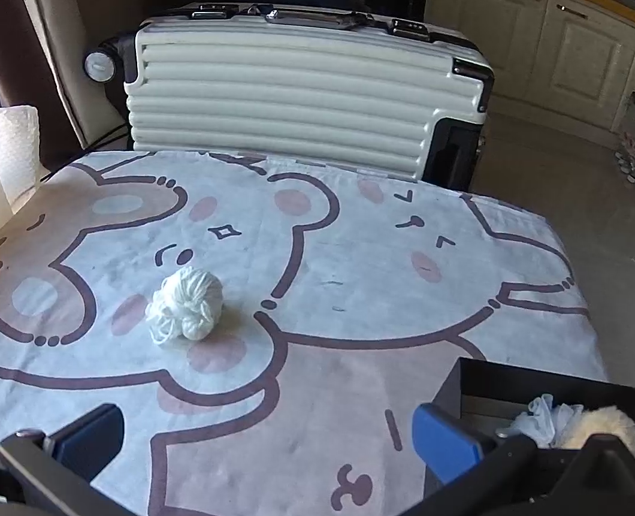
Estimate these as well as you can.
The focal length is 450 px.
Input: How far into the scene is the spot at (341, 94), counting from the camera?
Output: Its depth is about 54.0 centimeters.
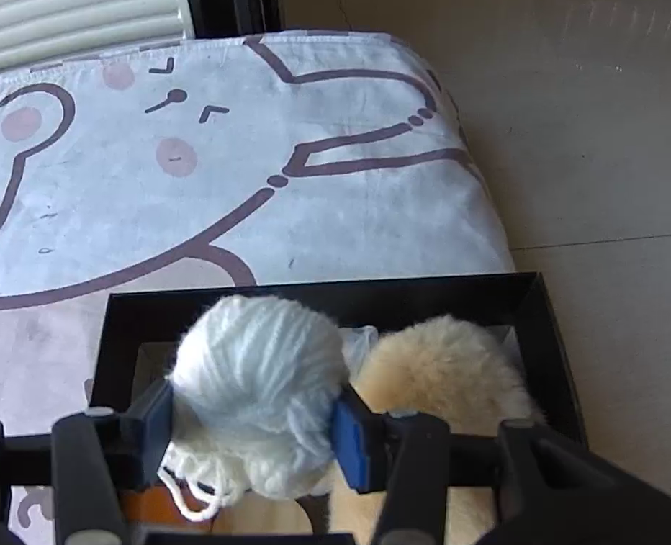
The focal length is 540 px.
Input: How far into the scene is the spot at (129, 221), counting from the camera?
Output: Its depth is about 34.6 centimeters.
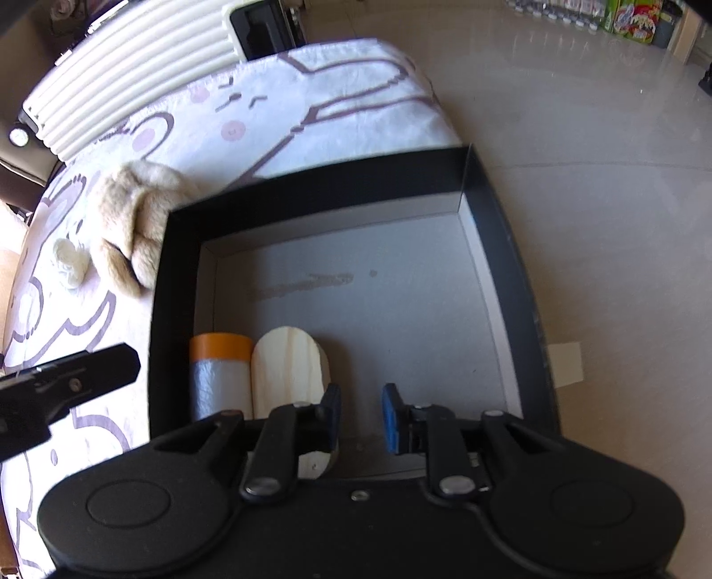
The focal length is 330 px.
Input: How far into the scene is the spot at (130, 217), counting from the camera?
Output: Its depth is about 20.6 centimeters.
